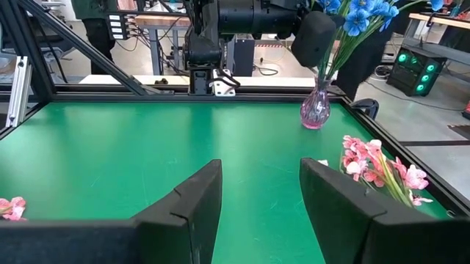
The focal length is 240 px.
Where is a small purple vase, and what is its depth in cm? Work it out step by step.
Location: (316, 109)
Opposite edges: (314, 129), (316, 77)
Size in pixels = sqrt((316 - 314)^2 + (129 - 77)^2) = 52 px
Real size: about 10.9 cm
Distance from the camera = focal length * real size / size in pixels = 240 * 10.9 / 52 = 50.3 cm
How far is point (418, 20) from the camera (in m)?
3.010
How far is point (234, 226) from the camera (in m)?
0.306
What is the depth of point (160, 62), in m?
1.839
